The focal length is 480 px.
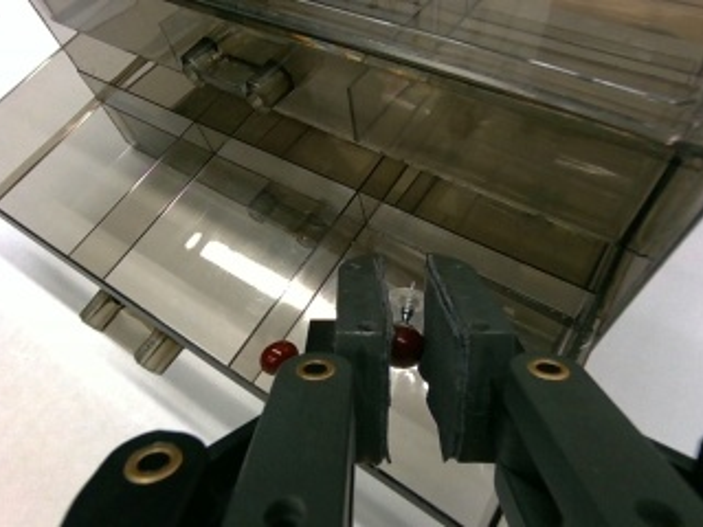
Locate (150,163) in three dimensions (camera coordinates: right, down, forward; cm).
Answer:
(-10.3, -5.1, 24.6)

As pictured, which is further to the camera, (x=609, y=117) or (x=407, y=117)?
(x=407, y=117)

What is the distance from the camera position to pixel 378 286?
3.66 inches

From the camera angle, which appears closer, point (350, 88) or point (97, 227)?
point (350, 88)

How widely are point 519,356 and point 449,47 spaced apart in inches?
2.62

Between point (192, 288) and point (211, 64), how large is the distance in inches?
3.91

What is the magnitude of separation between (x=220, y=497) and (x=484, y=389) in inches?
1.63

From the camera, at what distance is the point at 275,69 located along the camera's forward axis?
0.126 meters

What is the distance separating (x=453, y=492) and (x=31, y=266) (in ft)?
0.673

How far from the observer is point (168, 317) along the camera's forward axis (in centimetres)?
19.7

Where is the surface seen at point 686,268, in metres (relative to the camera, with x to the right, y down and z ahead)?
(0.127, 0.002, 0.178)

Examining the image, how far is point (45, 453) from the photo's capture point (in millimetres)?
173

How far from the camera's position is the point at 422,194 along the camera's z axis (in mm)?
205

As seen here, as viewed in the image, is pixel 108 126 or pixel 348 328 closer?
pixel 348 328

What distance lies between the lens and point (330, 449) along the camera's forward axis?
0.056 meters

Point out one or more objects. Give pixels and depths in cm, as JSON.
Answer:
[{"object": "pulled-out drawer", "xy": [168, 236], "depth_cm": 21.9}, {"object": "small red pin", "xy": [403, 341], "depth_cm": 9.7}]

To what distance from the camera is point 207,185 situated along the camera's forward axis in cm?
23.2

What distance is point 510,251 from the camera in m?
0.187
